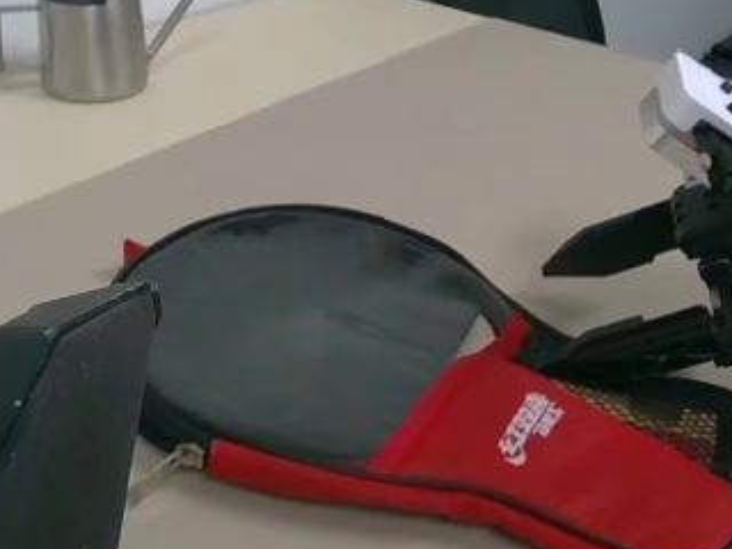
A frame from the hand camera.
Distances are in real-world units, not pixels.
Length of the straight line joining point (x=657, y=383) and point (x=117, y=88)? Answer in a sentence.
I get 43.7 centimeters.
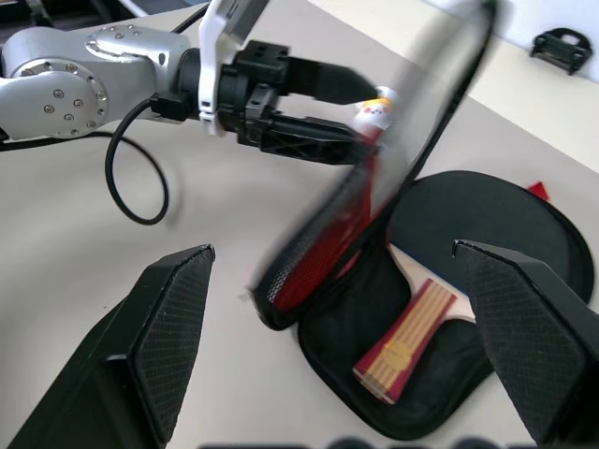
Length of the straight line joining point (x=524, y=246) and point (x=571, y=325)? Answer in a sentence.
I get 30.8 centimeters.
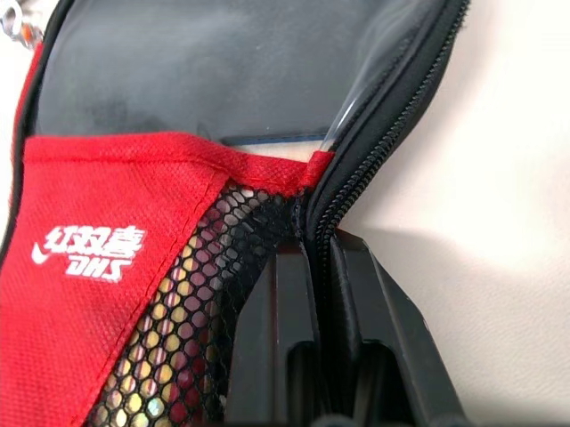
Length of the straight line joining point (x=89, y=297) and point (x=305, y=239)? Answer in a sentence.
I get 6.0 centimeters.
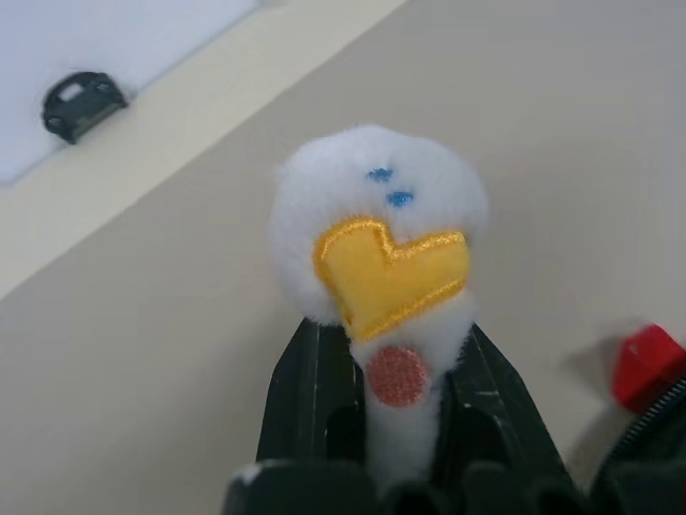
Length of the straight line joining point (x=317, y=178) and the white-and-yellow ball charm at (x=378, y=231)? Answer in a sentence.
I get 1.5 centimeters.
